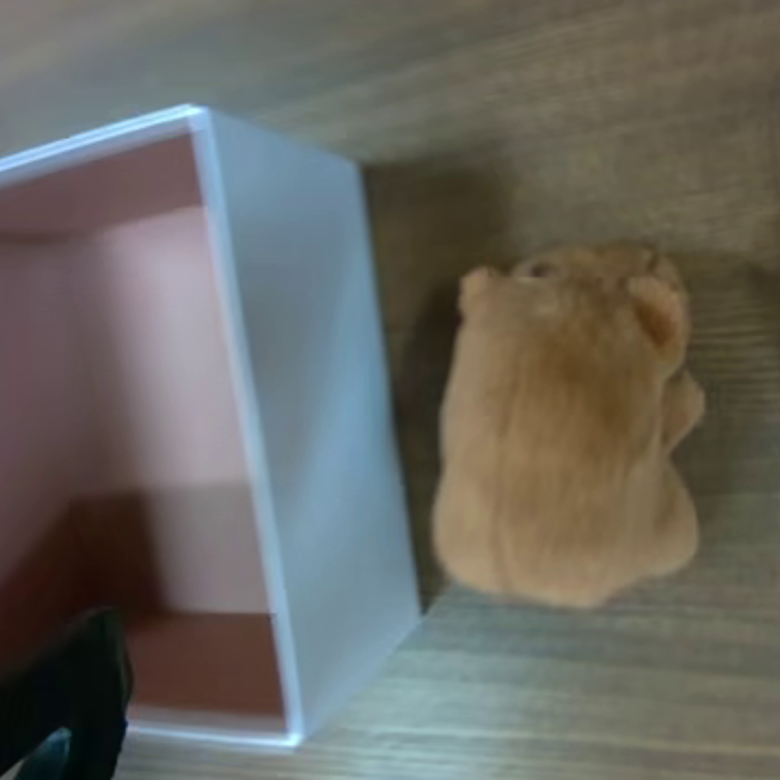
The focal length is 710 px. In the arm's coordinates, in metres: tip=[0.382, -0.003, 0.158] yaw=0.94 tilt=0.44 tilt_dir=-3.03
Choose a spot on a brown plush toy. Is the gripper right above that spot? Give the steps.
Brown plush toy: pixel (564, 516)
Spot straight below the gripper: (591, 481)
Gap right in the picture: about -0.007 m
Gap up in the picture: about -0.010 m
Picture right, in the arm's axes = (cos(yaw), sin(yaw)) = (cos(0.94), sin(0.94)) = (0.590, 0.808)
Picture up, in the arm's axes = (-sin(yaw), cos(yaw)) = (-0.808, 0.590)
Move = gap right * picture right + gap up * picture up = -0.007 * (0.590, 0.808) + (-0.010) * (-0.808, 0.590) = (0.004, -0.012) m
Target = tip + move = (0.382, -0.003) + (0.004, -0.012) = (0.386, -0.015) m
Distance to move = sqrt(0.004^2 + (-0.012)^2) = 0.013 m
Lined up (within 0.02 m)? 0.013 < 0.02, so yes
